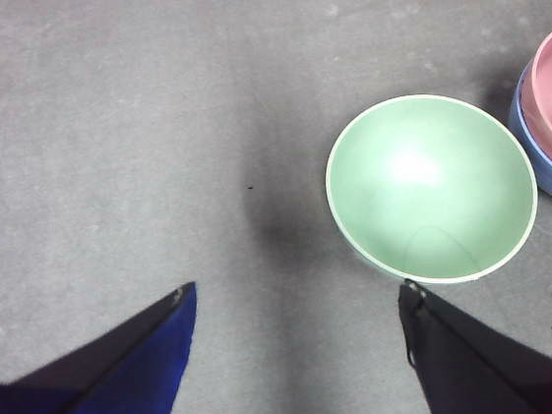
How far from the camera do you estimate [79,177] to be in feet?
1.44

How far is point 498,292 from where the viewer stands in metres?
0.36

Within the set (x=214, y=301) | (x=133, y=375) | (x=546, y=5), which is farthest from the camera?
(x=546, y=5)

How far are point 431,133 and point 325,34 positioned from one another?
0.18 m

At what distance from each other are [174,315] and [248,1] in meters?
0.47

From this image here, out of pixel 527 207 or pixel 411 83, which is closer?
pixel 527 207

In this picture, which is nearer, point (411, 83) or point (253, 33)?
point (411, 83)

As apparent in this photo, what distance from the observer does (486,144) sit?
34.4cm

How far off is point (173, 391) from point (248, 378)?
0.26m

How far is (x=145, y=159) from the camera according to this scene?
44.0cm

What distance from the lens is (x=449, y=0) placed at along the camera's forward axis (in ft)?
1.58

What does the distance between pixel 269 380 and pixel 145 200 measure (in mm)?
197

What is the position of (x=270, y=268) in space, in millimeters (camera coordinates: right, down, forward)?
(-5, 54, 387)

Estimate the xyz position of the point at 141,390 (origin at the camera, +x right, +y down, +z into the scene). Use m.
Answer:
(-0.028, 0.039, 0.097)

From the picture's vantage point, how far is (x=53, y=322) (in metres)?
0.39

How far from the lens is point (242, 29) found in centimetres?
49.1

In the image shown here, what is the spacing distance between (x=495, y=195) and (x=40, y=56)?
0.48m

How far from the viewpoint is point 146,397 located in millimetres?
99

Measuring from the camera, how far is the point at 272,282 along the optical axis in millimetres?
383

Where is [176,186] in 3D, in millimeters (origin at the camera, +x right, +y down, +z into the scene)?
(-93, -19, 426)

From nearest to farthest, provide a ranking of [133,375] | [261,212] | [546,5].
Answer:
[133,375] → [261,212] → [546,5]

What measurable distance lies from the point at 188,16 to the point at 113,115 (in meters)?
0.14

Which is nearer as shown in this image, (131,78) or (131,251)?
(131,251)
